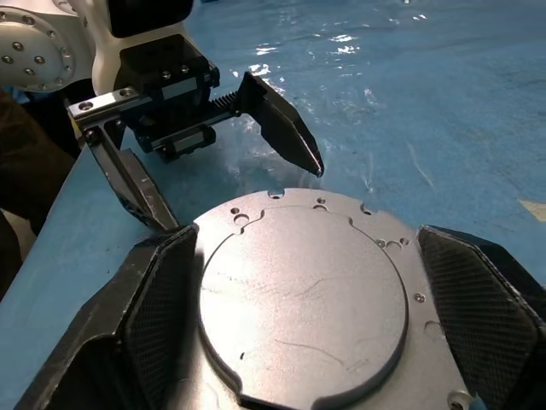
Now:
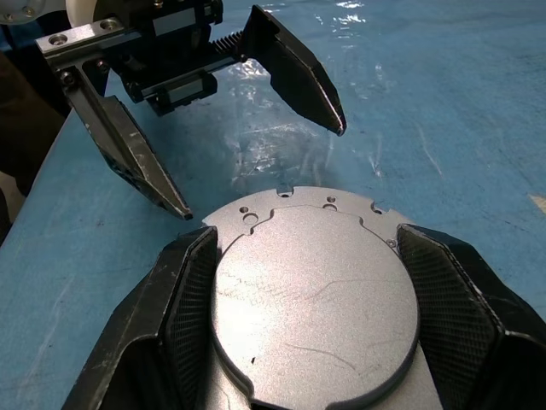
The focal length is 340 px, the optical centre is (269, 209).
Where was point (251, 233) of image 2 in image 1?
moved
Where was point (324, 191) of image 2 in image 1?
moved
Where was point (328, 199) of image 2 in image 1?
moved
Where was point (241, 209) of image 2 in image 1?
moved
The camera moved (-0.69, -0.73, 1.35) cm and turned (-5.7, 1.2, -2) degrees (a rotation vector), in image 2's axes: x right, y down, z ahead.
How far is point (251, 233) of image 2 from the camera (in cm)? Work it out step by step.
Match in image 1: it moved, so can't triangulate
Estimated depth ≈ 9.7 cm
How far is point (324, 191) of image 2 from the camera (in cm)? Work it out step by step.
Match in image 1: it moved, so can't triangulate
Estimated depth ≈ 11.1 cm
